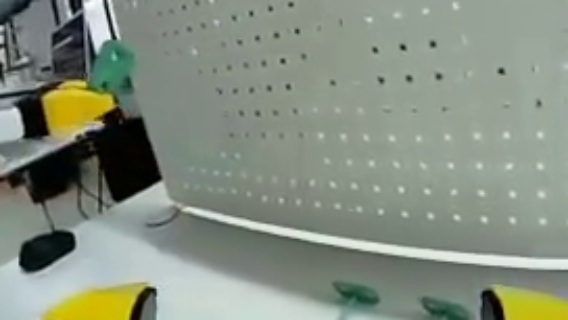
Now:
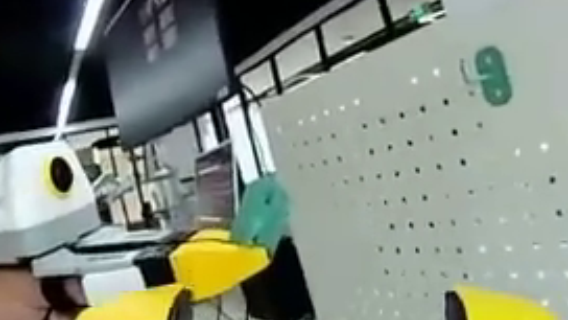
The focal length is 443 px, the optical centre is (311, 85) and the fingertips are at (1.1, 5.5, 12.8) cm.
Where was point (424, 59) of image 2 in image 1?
out of view
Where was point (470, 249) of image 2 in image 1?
[305, 111]
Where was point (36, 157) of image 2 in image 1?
out of view
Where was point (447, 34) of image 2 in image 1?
out of view
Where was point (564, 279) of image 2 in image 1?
[389, 142]
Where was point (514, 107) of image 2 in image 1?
out of view
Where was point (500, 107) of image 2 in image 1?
out of view
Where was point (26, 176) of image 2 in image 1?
out of view
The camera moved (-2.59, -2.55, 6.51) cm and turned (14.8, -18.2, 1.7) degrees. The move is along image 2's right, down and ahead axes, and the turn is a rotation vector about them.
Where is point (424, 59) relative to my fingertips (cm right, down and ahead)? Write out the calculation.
In image 1: out of view, so can't triangulate
Depth by eye ≈ 36.4 cm
Right of the camera ≈ 9.5 cm
Down from the camera ≈ -2.2 cm
From the fingertips = (right, down, depth) - fingertips = (9.5, -2.2, 36.4) - (1.1, 5.5, 12.8) = (8.4, -7.7, 23.6) cm
Between the fingers? no
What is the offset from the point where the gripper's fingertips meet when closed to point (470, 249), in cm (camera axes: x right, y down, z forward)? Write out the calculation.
In image 1: (305, 111)
Lens distortion: too large to triangulate
Depth by eye ≈ 34.4 cm
Right of the camera ≈ 13.6 cm
Down from the camera ≈ 14.0 cm
From the fingertips = (right, down, depth) - fingertips = (13.6, 14.0, 34.4) - (1.1, 5.5, 12.8) = (12.5, 8.5, 21.6) cm
Between the fingers? no
